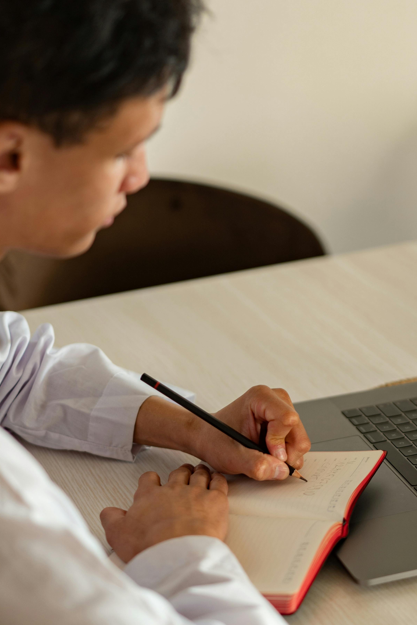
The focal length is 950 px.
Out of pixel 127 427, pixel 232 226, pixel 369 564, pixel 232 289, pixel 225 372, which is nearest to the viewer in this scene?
pixel 369 564

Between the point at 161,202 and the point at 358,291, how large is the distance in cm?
63

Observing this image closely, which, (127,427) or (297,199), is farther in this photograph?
(297,199)

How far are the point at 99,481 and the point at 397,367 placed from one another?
44 cm

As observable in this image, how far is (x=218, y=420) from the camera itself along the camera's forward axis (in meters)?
1.00

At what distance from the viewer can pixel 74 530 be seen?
0.63 metres

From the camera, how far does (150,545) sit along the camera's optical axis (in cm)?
81

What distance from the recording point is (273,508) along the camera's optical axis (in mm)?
896

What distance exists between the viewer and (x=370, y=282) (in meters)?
1.54

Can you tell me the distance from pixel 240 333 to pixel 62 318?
0.94 ft

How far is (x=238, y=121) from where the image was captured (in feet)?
7.74

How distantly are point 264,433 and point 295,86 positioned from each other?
5.07ft

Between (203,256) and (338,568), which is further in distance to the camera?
(203,256)

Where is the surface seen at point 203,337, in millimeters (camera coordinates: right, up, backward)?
(-7, -36, -1374)

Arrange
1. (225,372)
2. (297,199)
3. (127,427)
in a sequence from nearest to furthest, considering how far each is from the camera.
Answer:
(127,427) < (225,372) < (297,199)

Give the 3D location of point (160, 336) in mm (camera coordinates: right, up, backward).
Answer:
(-70, -35, -1389)

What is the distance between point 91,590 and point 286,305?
0.89 metres

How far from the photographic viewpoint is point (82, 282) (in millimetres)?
1951

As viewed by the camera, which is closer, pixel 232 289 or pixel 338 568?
pixel 338 568

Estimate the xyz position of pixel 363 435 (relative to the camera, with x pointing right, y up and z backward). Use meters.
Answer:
(0.18, -0.14, -1.06)

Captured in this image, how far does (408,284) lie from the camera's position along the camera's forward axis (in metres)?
1.52

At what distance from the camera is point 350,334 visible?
1359 millimetres

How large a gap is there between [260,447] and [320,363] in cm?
32
